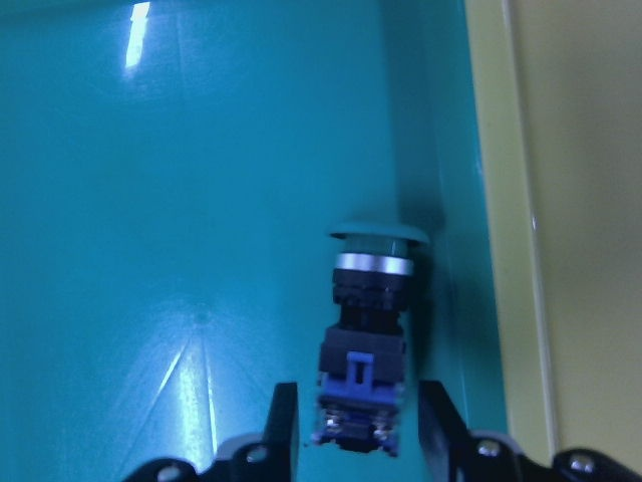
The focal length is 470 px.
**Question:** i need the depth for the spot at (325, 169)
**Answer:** 20 centimeters.

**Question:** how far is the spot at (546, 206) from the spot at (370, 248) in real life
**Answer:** 8 centimeters.

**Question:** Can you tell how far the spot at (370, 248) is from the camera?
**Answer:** 16 centimeters.

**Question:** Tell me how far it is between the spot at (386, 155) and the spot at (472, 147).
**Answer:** 3 centimeters.

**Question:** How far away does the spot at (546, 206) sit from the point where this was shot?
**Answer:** 19 centimeters.

